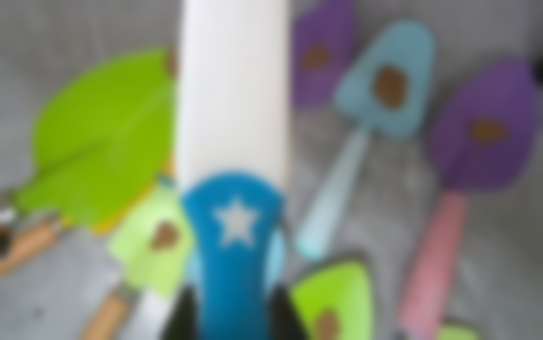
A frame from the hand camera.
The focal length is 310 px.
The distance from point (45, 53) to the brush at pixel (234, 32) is 347 millimeters.
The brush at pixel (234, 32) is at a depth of 89 millimeters.
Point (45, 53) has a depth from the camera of 314 millimeters.
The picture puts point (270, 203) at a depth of 86 millimeters.
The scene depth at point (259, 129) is 89 millimeters.
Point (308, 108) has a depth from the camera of 291 millimeters.
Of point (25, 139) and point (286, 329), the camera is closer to point (286, 329).
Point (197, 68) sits 86 millimeters from the camera.
